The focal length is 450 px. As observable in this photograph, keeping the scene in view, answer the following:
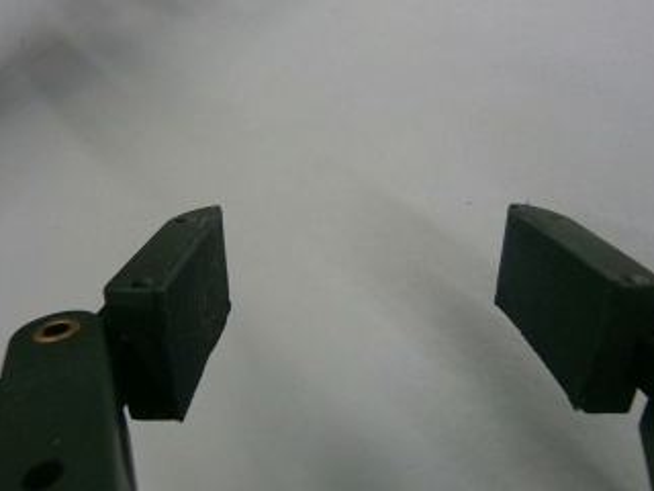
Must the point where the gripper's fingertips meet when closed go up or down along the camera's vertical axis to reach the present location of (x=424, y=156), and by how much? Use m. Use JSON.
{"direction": "up", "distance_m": 0.040}

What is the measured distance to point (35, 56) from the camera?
1.100 feet

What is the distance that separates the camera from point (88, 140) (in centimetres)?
26.0

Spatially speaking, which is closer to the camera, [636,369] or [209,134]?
[636,369]

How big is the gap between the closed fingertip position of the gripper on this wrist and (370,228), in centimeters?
5.4

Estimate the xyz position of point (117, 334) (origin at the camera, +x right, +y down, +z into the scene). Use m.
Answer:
(-0.034, 0.014, 0.072)

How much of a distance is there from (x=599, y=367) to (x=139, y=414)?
0.079m

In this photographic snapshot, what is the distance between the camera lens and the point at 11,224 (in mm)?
254

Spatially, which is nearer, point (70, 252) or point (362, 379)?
point (362, 379)

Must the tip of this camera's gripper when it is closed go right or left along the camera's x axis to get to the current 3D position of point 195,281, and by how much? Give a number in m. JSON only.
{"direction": "left", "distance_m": 0.035}

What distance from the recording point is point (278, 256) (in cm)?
17.4

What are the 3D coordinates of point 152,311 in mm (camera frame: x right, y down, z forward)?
(-27, 10, 70)

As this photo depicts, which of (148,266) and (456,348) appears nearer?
(148,266)

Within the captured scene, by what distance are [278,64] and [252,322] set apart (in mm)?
134

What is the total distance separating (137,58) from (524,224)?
0.271 m

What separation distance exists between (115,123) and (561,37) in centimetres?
23.0

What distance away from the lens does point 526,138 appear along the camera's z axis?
0.156 meters

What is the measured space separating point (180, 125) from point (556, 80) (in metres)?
0.176

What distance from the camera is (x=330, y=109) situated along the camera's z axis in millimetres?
198

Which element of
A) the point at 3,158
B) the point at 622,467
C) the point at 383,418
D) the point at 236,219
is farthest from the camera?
the point at 3,158

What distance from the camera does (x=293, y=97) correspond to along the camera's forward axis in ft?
0.691

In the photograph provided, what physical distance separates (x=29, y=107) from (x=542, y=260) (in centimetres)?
34.4

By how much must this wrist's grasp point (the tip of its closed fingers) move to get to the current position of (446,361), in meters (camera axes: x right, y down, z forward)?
(0.026, 0.029, 0.022)

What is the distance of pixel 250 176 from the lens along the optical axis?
0.650 ft

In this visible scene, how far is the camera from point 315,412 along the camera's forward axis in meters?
0.143

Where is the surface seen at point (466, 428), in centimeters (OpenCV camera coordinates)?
(3.9, 5.2, 12.4)

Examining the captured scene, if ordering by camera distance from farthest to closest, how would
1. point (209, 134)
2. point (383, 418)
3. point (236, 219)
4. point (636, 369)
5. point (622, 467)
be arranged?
point (209, 134)
point (236, 219)
point (383, 418)
point (622, 467)
point (636, 369)
